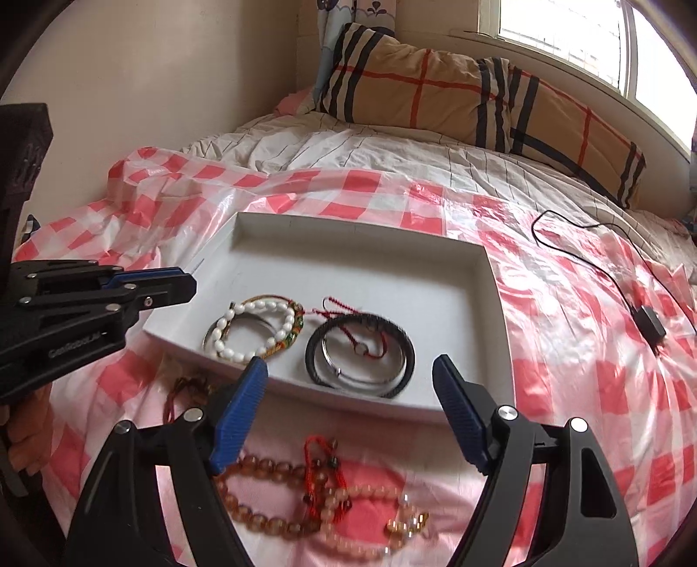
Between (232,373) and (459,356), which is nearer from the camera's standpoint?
(232,373)

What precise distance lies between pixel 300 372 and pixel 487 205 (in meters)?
0.407

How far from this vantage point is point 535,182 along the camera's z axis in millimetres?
515

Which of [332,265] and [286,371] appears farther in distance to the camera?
[332,265]

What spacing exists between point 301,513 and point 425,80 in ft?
3.110

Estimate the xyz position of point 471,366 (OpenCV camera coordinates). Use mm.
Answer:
(101, 61, 201)

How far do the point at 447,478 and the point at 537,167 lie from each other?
0.768 m

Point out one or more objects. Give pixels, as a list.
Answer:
- black braided bracelet (360, 351)

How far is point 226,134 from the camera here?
25.13 inches

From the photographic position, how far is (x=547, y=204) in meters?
0.456

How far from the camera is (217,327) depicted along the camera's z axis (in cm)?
20.5

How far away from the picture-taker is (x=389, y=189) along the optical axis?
429mm

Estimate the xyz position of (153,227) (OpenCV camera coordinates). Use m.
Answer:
(-0.302, -0.100, 0.320)

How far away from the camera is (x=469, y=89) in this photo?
56.7 cm

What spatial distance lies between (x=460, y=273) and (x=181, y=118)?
0.869m

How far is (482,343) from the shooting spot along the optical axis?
0.704 feet

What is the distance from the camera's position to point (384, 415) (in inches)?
6.40
